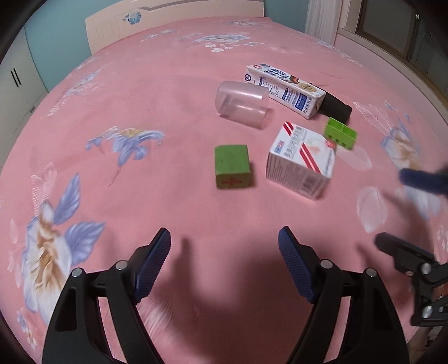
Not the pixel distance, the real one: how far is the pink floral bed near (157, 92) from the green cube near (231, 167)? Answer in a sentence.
A string stretched from the pink floral bed near (157, 92) to the green cube near (231, 167) would measure 22.2 centimeters.
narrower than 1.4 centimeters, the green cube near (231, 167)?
Nope.
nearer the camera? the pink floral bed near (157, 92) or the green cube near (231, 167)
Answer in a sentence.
When the pink floral bed near (157, 92) and the green cube near (231, 167) are compared by distance to the camera, the closer is the green cube.
